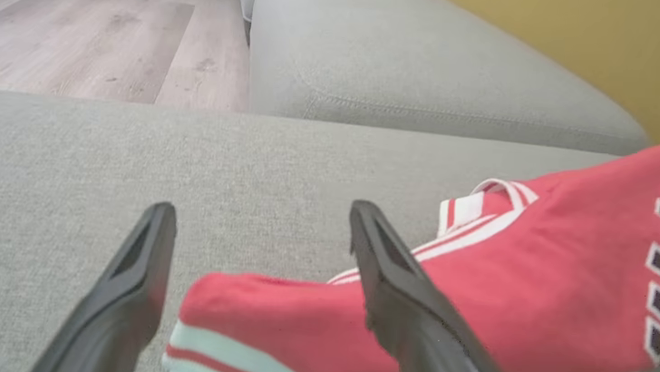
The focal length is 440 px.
Q1. Could you estimate how far the spot at (x=143, y=151) is from the camera in centimetres? Just the number.
A1. 28.8

Q2. Which is further off, the spot at (x=112, y=4) or the spot at (x=559, y=18)?
A2. spot at (x=112, y=4)

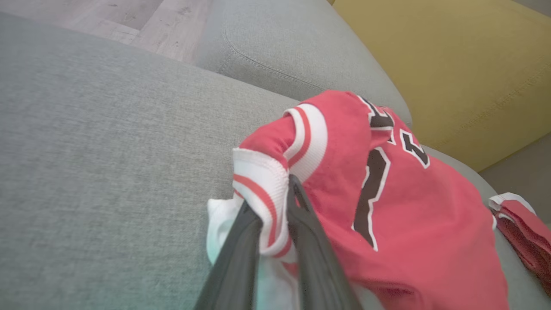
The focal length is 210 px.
Q3. Could you estimate how far the spot at (x=245, y=155) is from the camera in centimetres? Just the number.
A3. 9.5

Q4. Which is further off, the spot at (x=395, y=199) or the spot at (x=424, y=116)?
A4. spot at (x=424, y=116)

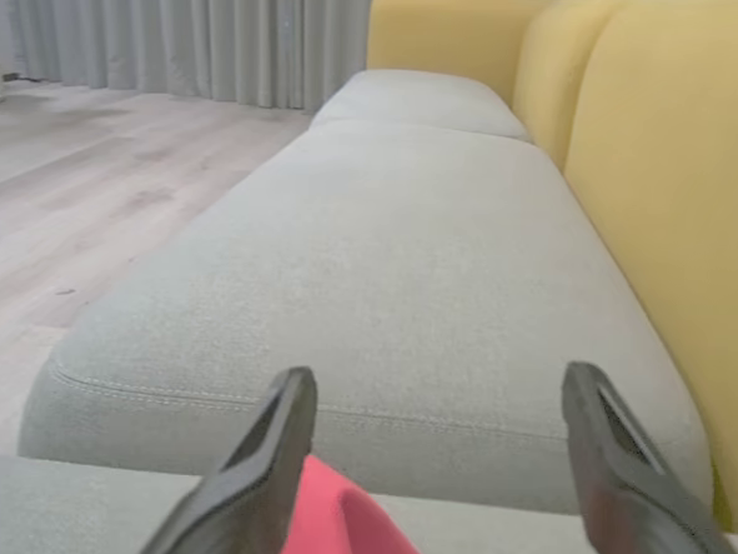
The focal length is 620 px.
Q5. Could you estimate how far the spot at (x=331, y=248) is from the camera in centimetres? Just the number.
A5. 64.8

Q6. Which is further off, the spot at (x=63, y=148) or the spot at (x=397, y=119)?
A6. spot at (x=63, y=148)

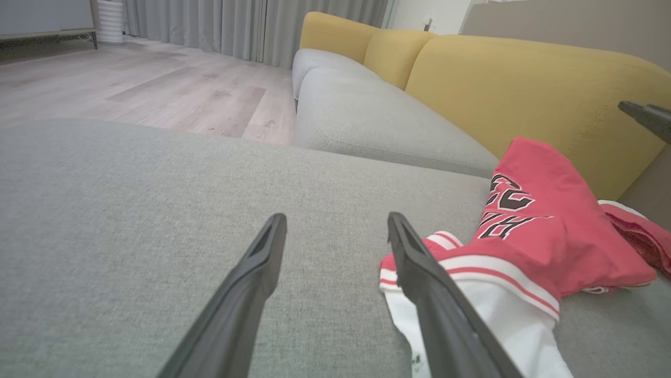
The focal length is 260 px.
Q7. Could you estimate how far the spot at (x=390, y=207) is from the camera in centimetres? Just the number.
A7. 27.9

Q8. Which is further off, the spot at (x=551, y=118) or the spot at (x=157, y=309)?
A8. spot at (x=551, y=118)

